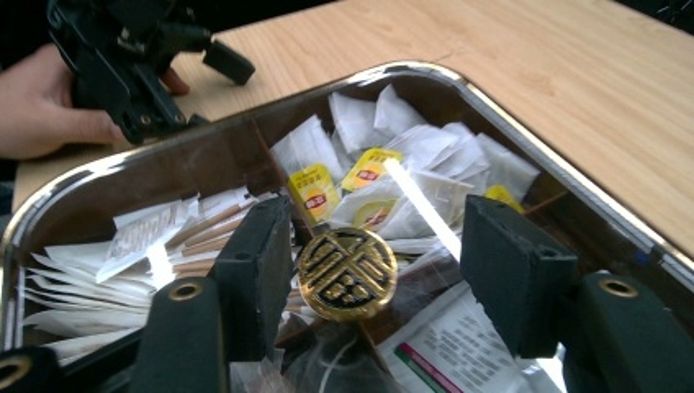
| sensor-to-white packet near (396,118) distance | 22.4 cm |
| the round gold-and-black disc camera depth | 12.0 cm |
